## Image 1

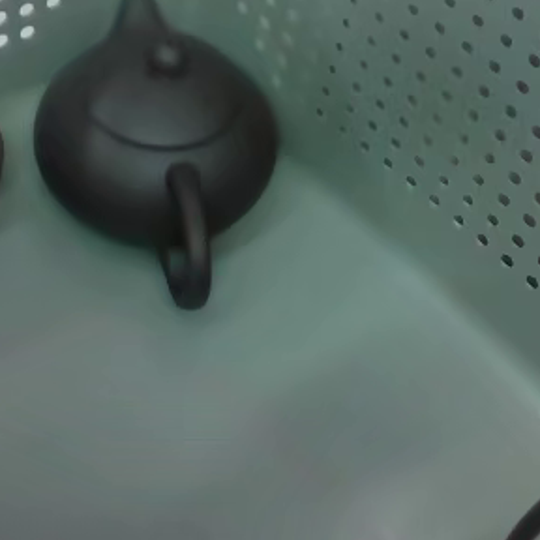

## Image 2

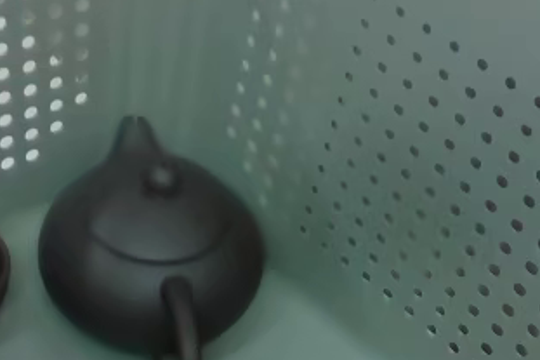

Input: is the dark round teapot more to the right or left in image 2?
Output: Left
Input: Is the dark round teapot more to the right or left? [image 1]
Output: Left
